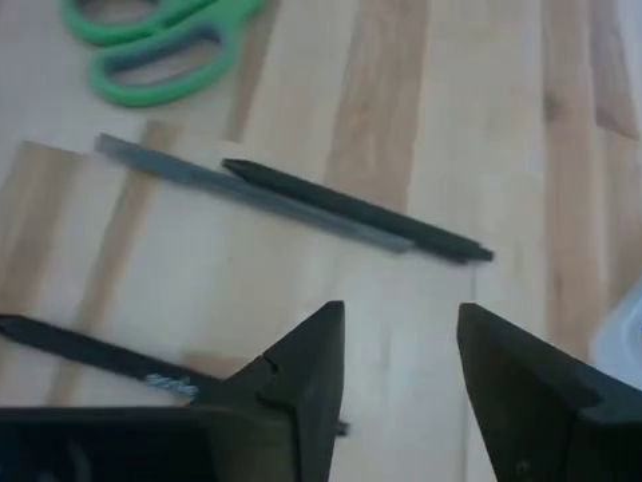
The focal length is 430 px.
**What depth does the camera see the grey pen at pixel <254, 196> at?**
20.8 cm.

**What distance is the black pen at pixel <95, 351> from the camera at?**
17.3 cm.

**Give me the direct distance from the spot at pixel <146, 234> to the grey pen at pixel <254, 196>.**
5.0 cm.

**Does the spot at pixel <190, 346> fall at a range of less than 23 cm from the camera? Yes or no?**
Yes.

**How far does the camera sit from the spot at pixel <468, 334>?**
9.5 cm.

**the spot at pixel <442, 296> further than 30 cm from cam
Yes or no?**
No.

